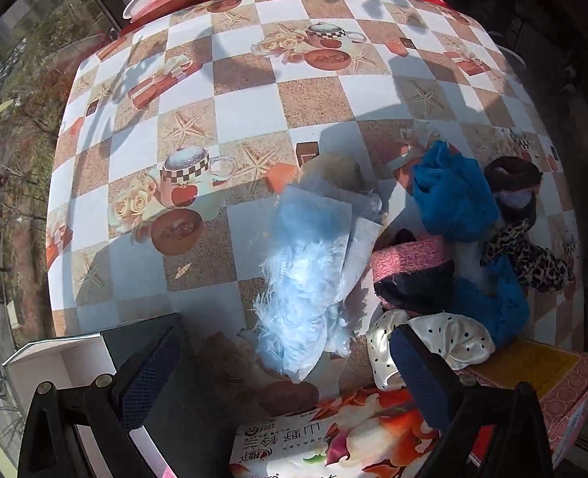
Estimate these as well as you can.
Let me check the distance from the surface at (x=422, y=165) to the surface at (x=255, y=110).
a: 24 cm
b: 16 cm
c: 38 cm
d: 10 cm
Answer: b: 16 cm
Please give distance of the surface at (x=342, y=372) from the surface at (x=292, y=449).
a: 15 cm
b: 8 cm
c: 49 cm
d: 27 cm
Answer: b: 8 cm
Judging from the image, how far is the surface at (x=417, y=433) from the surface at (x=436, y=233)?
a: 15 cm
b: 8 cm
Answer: a: 15 cm
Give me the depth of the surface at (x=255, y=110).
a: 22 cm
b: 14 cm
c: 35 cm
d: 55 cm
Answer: a: 22 cm
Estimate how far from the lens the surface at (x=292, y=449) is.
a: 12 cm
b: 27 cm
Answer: a: 12 cm
